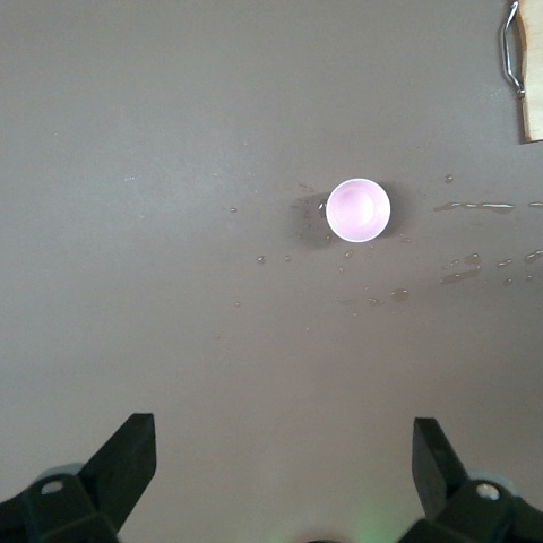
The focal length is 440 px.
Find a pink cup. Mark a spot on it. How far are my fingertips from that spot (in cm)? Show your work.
Where the fingertips would meet: pixel (284, 442), depth ~ 16.4 cm
Pink cup: pixel (358, 206), depth ~ 59.2 cm
Ahead = object depth - fingertip depth = 59.2 - 16.4 = 42.8 cm
Right of the fingertips ~ 7.2 cm
Down from the fingertips ~ -15.6 cm
Straight-line distance = sqrt(ahead**2 + right**2 + down**2) = sqrt(42.8**2 + 7.2**2 + (-15.6)**2) = 46.1 cm
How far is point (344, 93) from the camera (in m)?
0.58
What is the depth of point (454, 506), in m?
0.11
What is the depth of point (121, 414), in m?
0.68
